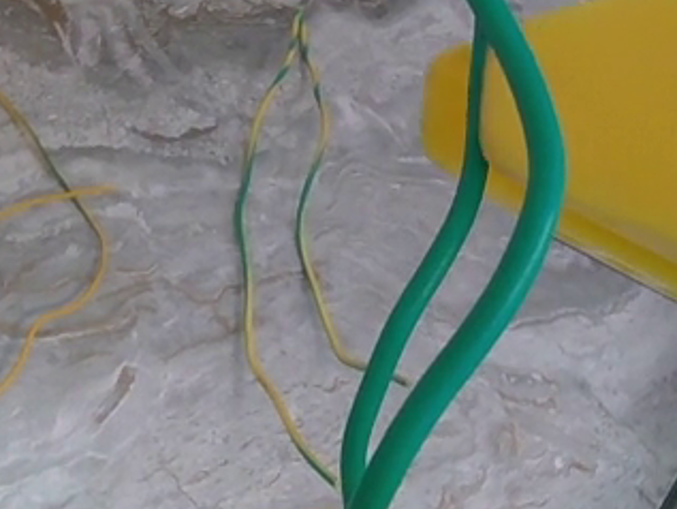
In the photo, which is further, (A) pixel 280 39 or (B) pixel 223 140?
(A) pixel 280 39

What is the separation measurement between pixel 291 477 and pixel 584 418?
0.165 m

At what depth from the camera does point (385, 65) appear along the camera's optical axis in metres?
0.447

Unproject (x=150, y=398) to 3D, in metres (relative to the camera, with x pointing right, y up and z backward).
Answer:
(-0.067, -0.052, -0.300)

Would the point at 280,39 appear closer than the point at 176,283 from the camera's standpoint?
No

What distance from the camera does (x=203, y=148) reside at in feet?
1.185

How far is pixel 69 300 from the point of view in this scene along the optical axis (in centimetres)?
30.0

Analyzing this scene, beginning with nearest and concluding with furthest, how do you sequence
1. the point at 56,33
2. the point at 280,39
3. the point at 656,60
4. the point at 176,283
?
1. the point at 656,60
2. the point at 176,283
3. the point at 56,33
4. the point at 280,39

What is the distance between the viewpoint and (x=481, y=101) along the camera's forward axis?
8.9 cm

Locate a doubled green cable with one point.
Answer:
(545,172)

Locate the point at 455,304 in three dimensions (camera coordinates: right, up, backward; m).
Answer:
(0.055, -0.024, -0.396)

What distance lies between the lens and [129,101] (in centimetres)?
35.2

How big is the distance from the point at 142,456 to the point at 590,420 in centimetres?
22.5

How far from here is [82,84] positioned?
1.127 feet

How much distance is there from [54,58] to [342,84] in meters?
0.144

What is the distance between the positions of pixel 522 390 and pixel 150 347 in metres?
0.180

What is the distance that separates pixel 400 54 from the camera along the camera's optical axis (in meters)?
0.457

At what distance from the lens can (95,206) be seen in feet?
1.056
